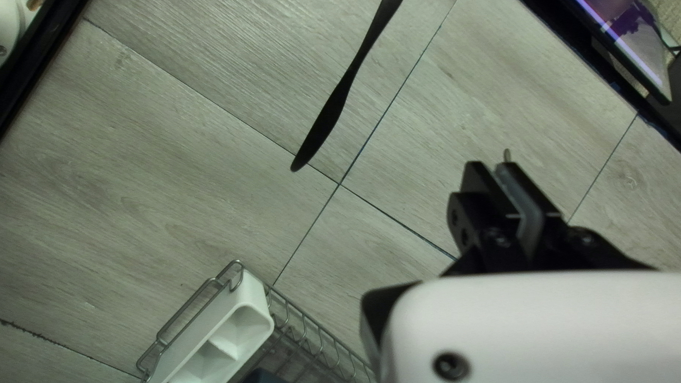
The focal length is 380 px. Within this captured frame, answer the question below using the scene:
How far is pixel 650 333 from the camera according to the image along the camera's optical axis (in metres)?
0.07

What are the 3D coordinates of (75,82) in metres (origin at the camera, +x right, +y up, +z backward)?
(-0.255, 0.104, -0.374)

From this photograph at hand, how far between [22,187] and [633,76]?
0.74 m

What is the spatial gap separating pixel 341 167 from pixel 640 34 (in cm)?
43.0

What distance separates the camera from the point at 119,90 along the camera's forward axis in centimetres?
38.4

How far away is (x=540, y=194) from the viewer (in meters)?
0.13

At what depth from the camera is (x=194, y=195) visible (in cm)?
41.4

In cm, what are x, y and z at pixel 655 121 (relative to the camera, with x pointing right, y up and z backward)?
(45.1, 9.4, -53.6)

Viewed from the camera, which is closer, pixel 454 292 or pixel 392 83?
pixel 454 292

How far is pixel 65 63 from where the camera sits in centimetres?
37.0

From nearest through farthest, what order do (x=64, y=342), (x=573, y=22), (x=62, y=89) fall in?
(x=62, y=89)
(x=64, y=342)
(x=573, y=22)

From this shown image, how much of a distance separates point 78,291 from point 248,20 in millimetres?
337

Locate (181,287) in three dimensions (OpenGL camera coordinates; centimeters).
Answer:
(-17.1, -11.1, -42.5)

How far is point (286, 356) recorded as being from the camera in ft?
1.51

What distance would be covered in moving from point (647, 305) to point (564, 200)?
0.51 m

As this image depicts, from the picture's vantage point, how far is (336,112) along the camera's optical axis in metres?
0.44

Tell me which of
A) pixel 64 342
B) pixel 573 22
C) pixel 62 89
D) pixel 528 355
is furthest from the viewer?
pixel 573 22

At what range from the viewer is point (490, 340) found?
70 mm

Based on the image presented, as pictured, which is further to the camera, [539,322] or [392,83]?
[392,83]

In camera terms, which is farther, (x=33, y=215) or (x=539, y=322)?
(x=33, y=215)

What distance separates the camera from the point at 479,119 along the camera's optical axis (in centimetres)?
47.7

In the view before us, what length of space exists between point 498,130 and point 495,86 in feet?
0.18

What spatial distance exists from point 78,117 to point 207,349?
260 mm
